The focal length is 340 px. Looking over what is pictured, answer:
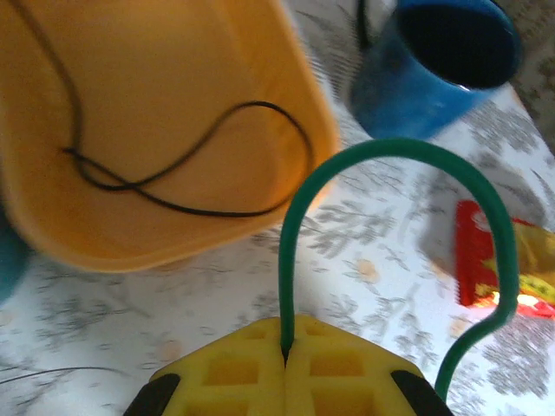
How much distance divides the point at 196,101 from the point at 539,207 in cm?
29.6

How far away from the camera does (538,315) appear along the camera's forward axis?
23.6 cm

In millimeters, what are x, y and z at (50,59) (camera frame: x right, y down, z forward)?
(-159, -103, 232)

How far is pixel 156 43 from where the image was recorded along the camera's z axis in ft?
0.836

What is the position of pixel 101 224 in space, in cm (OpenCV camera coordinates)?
(-11.0, 1.1, 20.7)

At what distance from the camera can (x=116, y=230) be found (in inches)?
8.20

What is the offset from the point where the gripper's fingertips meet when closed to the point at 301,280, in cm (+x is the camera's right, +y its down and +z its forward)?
(1.3, 1.3, 13.3)

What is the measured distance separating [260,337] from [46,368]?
17.0 centimetres

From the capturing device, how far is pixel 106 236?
20.6 centimetres

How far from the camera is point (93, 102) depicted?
0.230 meters

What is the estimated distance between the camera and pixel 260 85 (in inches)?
9.93

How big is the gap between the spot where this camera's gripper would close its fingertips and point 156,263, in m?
0.081

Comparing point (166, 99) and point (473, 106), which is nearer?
point (473, 106)

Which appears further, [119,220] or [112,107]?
[112,107]

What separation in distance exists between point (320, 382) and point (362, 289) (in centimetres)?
18.0

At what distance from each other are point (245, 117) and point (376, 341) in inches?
7.16

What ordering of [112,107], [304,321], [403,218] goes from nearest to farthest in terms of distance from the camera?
[304,321], [112,107], [403,218]

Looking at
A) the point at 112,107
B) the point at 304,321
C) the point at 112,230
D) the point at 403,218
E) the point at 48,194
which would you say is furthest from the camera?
the point at 403,218

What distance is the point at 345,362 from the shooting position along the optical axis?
7.2 centimetres

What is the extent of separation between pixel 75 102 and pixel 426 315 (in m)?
0.283

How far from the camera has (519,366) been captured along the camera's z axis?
9.39 inches

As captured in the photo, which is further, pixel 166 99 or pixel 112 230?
pixel 166 99

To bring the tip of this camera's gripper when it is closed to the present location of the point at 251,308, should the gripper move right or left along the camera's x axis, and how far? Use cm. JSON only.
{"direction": "left", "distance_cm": 2.0}

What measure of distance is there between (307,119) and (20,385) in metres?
0.217

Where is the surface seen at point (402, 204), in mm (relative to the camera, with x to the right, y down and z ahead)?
(94, -2, 260)

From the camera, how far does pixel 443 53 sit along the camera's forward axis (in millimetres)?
255

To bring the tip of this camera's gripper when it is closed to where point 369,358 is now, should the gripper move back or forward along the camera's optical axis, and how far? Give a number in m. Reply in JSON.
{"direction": "back", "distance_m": 0.025}
